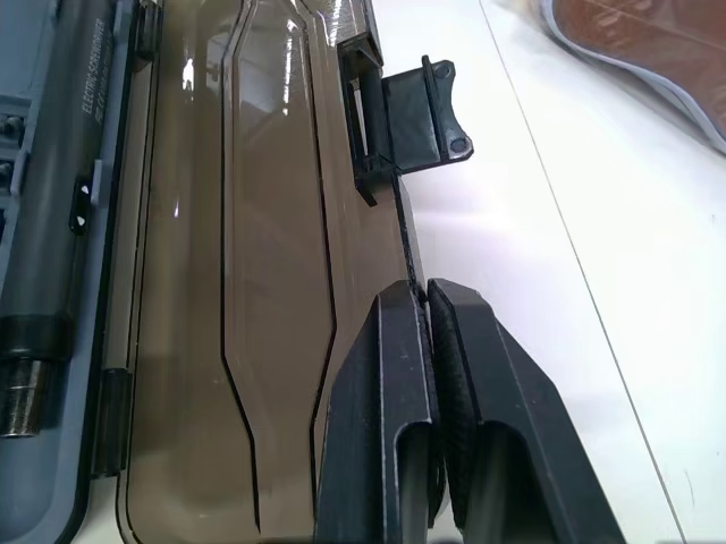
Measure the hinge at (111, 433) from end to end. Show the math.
Real span ≈ 3.0 cm
Edges: (108, 476), (118, 368)
Apparent span = √((118 - 108)² + (476 - 368)²) = 108 px
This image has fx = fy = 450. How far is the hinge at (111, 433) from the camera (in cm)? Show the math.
Distance from the camera = focal length · real span / apparent span = 450 · 3.0 / 108 = 12.5 cm
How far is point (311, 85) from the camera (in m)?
0.16
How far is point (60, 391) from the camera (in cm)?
12.2
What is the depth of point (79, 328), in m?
0.13
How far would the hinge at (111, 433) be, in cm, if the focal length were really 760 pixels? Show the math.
Distance from the camera = focal length · real span / apparent span = 760 · 3.0 / 108 = 21.1 cm
